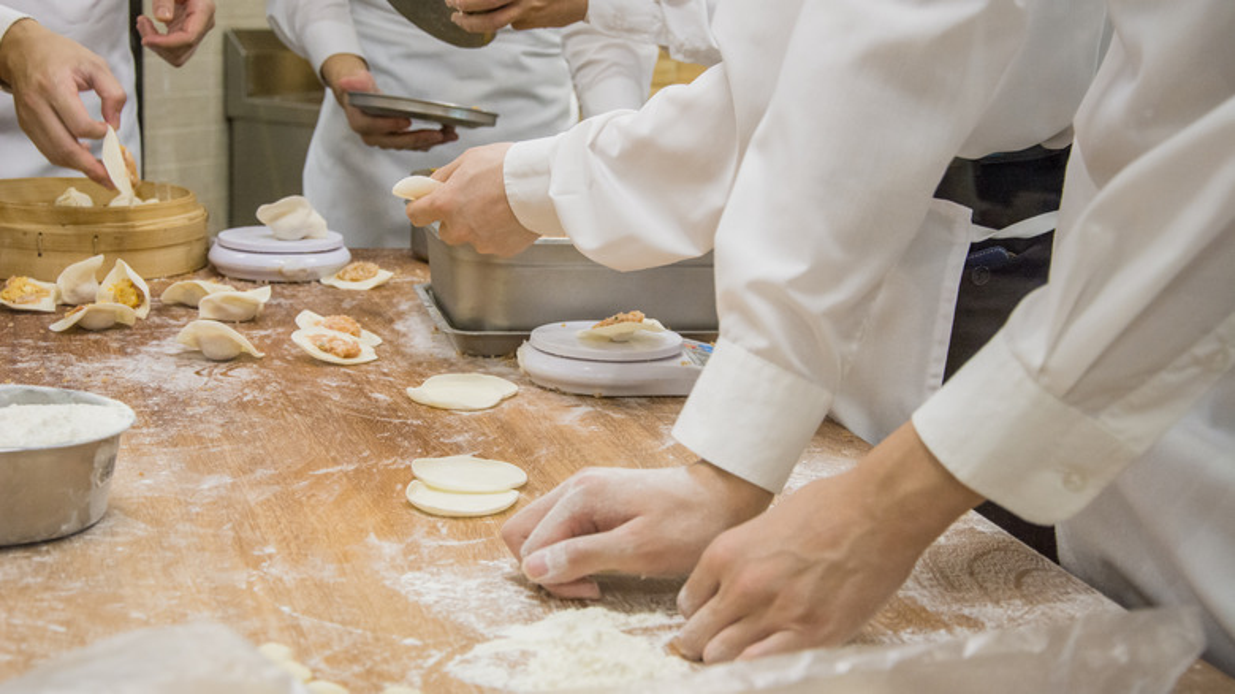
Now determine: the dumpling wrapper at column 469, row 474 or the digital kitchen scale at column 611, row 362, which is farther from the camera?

the digital kitchen scale

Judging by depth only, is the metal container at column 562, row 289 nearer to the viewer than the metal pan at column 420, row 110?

yep

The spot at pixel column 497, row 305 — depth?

1.70 m

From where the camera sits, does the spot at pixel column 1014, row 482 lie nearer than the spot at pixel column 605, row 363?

yep

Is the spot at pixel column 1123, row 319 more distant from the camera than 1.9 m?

nope

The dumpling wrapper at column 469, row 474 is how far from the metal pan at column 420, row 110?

0.77 m

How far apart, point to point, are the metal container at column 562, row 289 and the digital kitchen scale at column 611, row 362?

0.14 m

